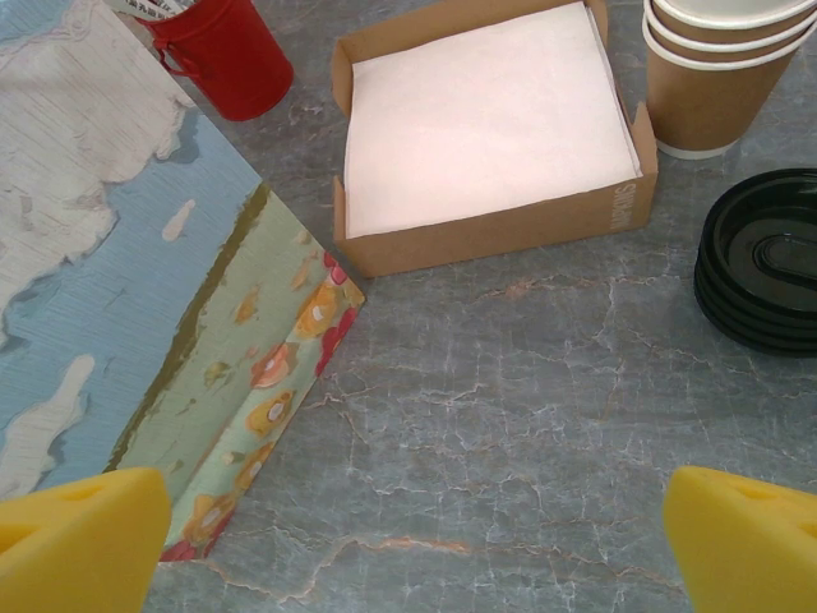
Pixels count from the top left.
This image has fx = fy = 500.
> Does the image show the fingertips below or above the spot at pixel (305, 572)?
The fingertips appear above the spot at pixel (305, 572) in the image.
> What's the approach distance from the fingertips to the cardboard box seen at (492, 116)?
329 millimeters along the approach axis.
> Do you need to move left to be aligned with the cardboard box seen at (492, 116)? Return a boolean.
false
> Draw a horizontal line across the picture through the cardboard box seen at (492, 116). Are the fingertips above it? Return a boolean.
False.
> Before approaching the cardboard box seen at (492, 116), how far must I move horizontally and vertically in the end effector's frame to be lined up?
Move 58 millimeters right and 34 millimeters up.
